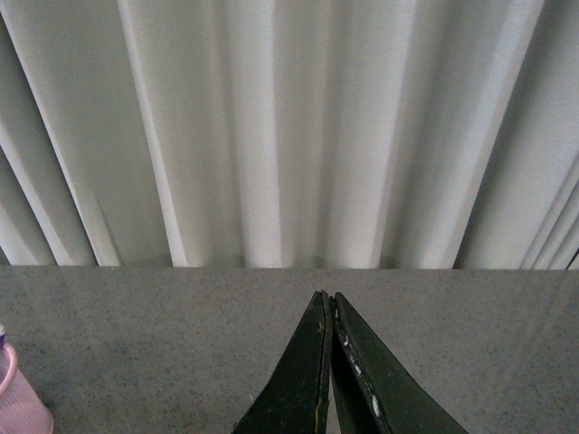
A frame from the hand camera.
(1) Could you estimate how far point (208, 27) is from the camera?
A) 0.30 m B) 0.21 m C) 0.43 m D) 0.15 m
Solution: C) 0.43 m
(2) So which is further, point (233, 336) or point (104, 397)?
A) point (104, 397) B) point (233, 336)
Solution: B) point (233, 336)
(3) Is point (45, 35) further back in the scene than point (536, 312)?
A) Yes B) No
Solution: B) No
(4) distance from camera to point (211, 374)?
A) 0.57 m B) 0.20 m C) 0.29 m D) 0.40 m
Solution: D) 0.40 m
(5) what is distance between point (536, 312) and point (556, 356)
A) 0.16 m B) 0.08 m C) 0.33 m D) 0.04 m
Solution: B) 0.08 m
(6) Let me check the distance from point (211, 374) to point (104, 397).
A) 0.05 m B) 0.24 m C) 0.11 m
Solution: C) 0.11 m
(7) Tell me if point (556, 356) is nearer to the camera than 1 m.
A) Yes B) No
Solution: A) Yes
